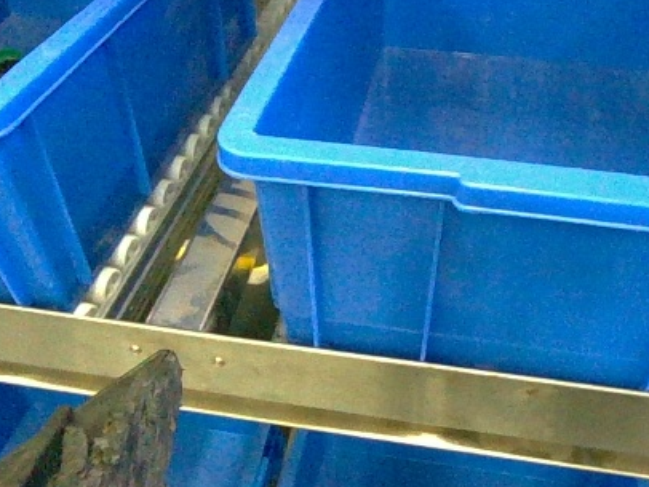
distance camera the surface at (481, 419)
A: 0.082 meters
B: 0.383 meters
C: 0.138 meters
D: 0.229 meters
B
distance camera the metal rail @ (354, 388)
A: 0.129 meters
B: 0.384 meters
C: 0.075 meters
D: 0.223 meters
B
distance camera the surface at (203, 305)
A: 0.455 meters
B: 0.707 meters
A
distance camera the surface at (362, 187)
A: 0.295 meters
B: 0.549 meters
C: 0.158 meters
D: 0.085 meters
A
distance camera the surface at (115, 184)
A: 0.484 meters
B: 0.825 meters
A
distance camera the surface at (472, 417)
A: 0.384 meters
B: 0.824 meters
A
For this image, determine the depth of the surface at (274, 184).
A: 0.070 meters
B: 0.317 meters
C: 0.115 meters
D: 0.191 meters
B
